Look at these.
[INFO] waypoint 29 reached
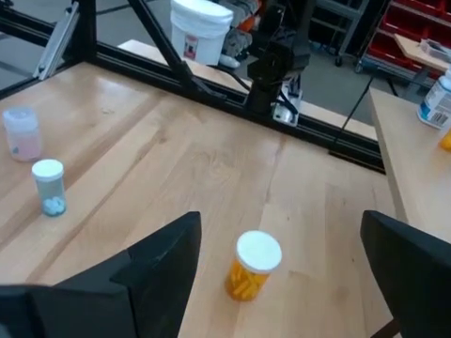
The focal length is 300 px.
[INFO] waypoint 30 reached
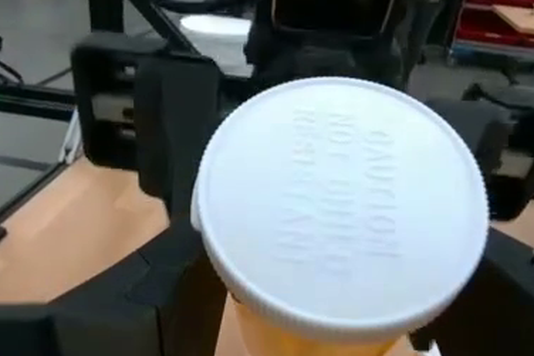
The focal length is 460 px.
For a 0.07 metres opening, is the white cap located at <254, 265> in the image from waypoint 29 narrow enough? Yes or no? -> Yes
